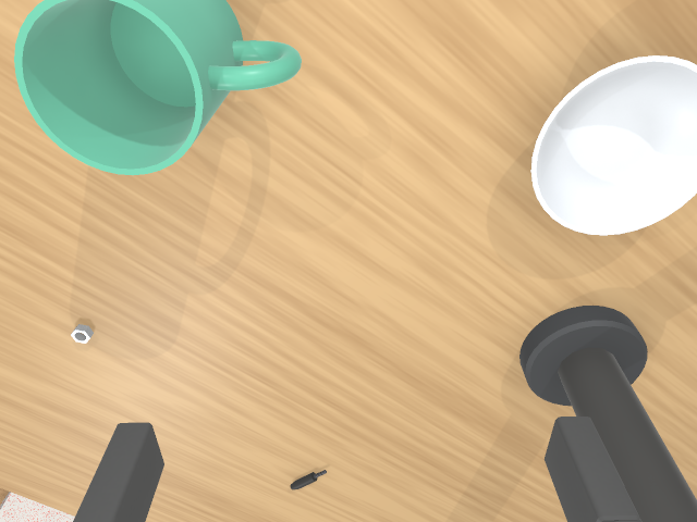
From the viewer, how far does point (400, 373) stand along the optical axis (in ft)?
1.417

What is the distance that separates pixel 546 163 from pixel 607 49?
6.8 cm

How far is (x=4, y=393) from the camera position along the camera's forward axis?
1.481 feet

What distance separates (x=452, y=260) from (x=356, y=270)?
6.8cm

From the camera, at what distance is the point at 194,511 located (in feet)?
1.791

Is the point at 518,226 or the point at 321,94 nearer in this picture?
the point at 321,94

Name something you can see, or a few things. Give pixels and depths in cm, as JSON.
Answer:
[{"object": "plug", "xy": [306, 480], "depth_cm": 50.2}, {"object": "nut", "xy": [80, 336], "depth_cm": 41.0}, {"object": "mug", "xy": [137, 75], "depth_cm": 29.9}, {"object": "bowl", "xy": [621, 147], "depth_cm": 31.9}]

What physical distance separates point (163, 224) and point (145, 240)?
0.020 meters

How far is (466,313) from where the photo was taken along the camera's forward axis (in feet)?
1.301

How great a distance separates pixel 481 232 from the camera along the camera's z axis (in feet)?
1.172

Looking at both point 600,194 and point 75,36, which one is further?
point 600,194

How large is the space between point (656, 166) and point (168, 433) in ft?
1.444

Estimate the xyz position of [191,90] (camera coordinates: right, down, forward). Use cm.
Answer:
(-9.1, -9.8, 30.4)

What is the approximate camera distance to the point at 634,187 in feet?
1.083

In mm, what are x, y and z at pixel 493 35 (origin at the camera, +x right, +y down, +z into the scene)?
(80, -124, 289)

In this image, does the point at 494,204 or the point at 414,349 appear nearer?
the point at 494,204

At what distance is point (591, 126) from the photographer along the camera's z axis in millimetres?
312

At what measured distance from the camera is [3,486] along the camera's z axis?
0.526 m
